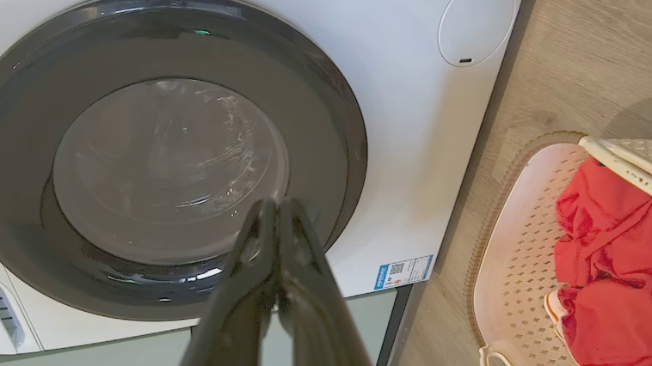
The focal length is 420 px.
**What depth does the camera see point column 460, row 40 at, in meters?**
That's 0.559 m.

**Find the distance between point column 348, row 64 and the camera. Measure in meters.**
0.520 m from the camera.

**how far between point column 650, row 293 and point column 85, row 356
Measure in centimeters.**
Looks like 75.8 cm.

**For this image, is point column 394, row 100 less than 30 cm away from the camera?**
no

